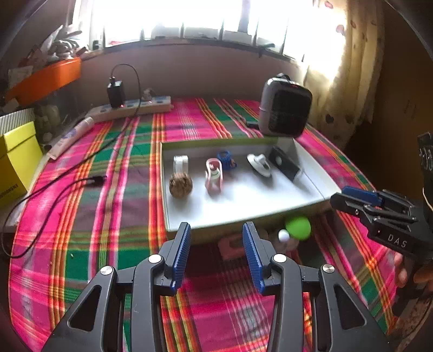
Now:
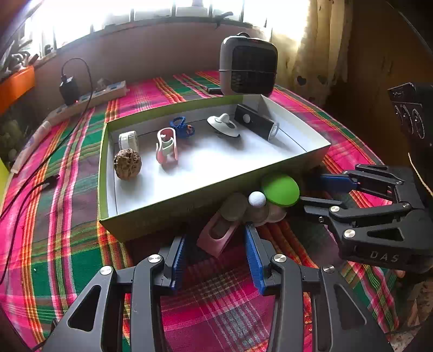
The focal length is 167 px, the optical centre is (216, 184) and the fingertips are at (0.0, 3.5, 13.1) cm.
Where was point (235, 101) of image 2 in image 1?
[271, 143]
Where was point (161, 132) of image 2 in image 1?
[209, 162]
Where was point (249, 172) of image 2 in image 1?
[276, 212]
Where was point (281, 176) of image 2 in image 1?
[299, 216]
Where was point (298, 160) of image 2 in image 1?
[314, 205]
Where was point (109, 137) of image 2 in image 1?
[162, 155]
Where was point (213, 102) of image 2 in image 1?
[253, 141]
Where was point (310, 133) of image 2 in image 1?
[327, 181]
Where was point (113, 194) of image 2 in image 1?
[166, 207]
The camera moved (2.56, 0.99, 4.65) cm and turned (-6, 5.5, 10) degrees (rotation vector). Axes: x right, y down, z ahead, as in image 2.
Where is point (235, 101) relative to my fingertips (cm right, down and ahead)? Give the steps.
In image 1: (271, 143)
Lens distortion: too large to triangulate
Depth ~ 23.5 cm
Right of the camera ~ 2.9 cm
Down from the camera ~ -12.7 cm
Offset = (right, down, depth) - fingertips = (2.9, -12.7, 23.5) - (0.0, 3.5, 13.1) = (2.9, -16.2, 10.4) cm
Between the fingers? no
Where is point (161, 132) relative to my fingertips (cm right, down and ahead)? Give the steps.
In image 1: (209, 162)
Lens distortion: too large to triangulate
Depth ~ 18.2 cm
Right of the camera ~ -6.5 cm
Down from the camera ~ -6.0 cm
Offset = (right, down, depth) - fingertips = (-6.5, -6.0, 18.2) - (0.0, 3.5, 13.1) = (-6.5, -9.5, 5.1) cm
Between the fingers? no
